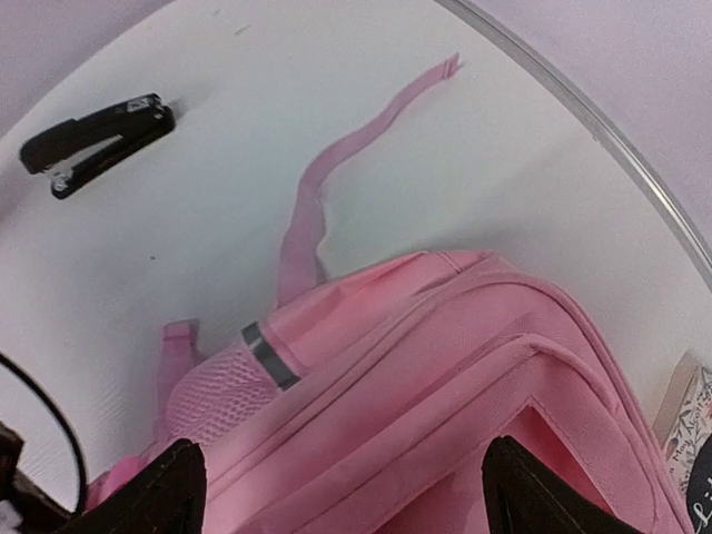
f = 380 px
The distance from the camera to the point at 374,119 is three hundred one millimetres.
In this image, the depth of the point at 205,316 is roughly two hundred sixty-eight millimetres.
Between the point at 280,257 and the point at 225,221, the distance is fifty-six millimetres.
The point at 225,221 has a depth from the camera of two hundred eighty-seven millimetres.
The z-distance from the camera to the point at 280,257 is two hundred seventy-five millimetres.
